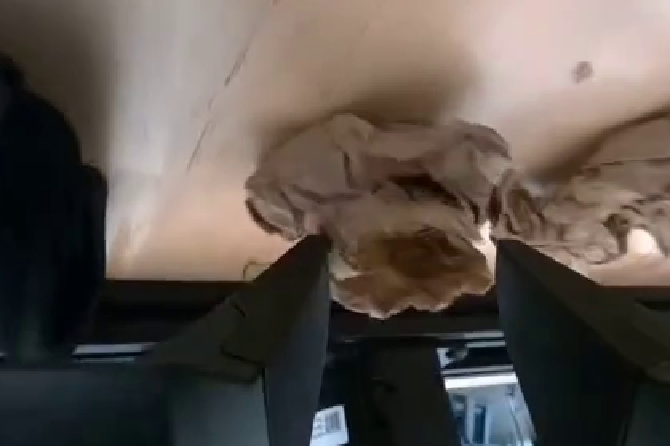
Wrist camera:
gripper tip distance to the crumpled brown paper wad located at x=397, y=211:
1.3 cm
